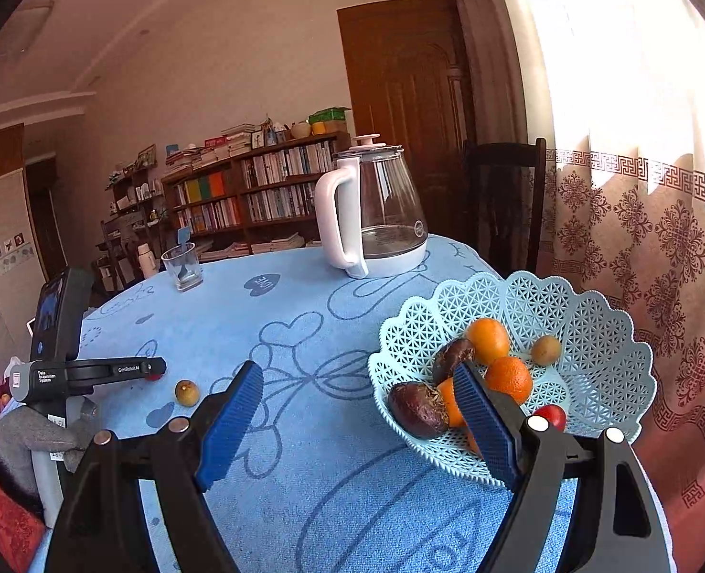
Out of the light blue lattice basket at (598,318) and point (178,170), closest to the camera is the light blue lattice basket at (598,318).
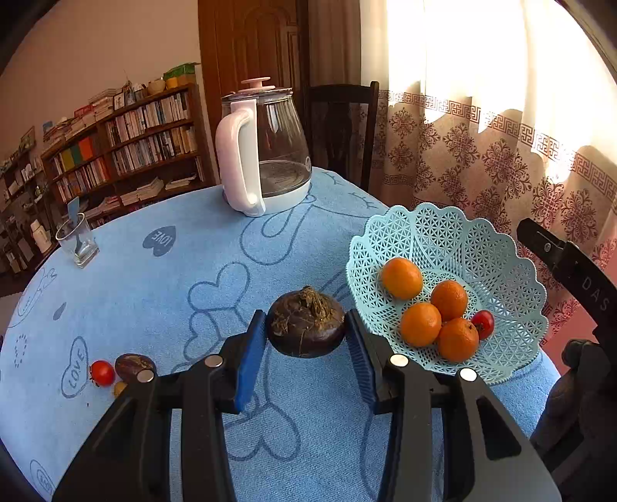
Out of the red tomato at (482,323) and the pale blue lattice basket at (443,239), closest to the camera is the red tomato.
